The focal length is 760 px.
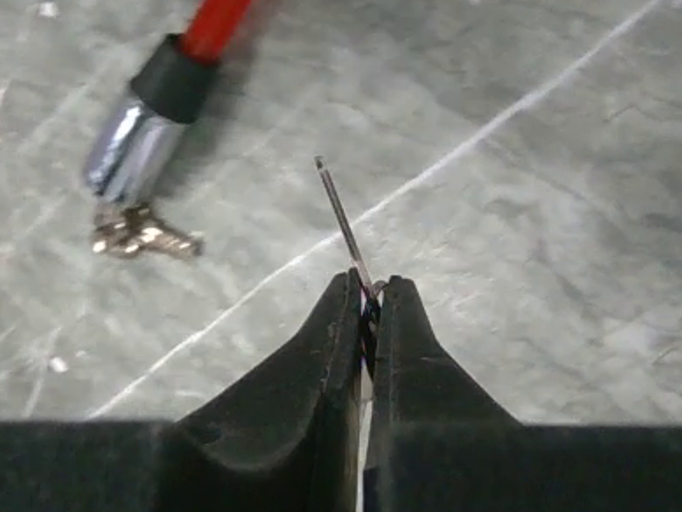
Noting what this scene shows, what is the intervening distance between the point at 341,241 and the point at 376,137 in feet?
0.116

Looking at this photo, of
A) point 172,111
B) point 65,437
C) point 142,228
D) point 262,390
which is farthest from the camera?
point 142,228

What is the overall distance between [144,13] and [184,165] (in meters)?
0.057

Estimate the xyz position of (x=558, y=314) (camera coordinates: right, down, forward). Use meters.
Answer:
(0.061, 0.016, 0.210)

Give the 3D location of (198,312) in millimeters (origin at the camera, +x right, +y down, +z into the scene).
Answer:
(-50, 20, 281)

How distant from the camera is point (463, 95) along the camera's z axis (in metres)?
0.215

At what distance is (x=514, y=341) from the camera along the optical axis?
0.218 m

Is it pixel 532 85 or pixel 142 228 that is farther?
pixel 142 228

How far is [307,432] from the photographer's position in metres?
0.075

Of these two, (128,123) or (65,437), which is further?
(128,123)

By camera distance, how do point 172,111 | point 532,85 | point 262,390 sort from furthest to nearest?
point 172,111 > point 532,85 > point 262,390

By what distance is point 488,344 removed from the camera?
0.731 feet

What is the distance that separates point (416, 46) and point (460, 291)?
0.242ft

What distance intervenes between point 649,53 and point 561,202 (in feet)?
0.149

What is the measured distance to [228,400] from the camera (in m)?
0.089

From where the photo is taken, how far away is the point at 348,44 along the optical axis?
232 millimetres

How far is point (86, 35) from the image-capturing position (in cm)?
29.0

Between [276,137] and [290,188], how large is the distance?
17mm

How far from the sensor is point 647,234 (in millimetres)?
194

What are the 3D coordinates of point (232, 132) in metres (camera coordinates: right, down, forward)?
(-0.037, -0.042, 0.261)

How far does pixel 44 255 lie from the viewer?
0.321m

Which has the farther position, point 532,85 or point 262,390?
point 532,85

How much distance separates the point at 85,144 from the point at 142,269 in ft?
0.177
